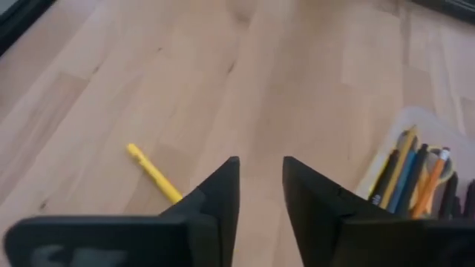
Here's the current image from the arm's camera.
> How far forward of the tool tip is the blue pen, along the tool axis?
15.2 cm
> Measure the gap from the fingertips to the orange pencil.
25.8 cm
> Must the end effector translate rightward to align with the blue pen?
yep
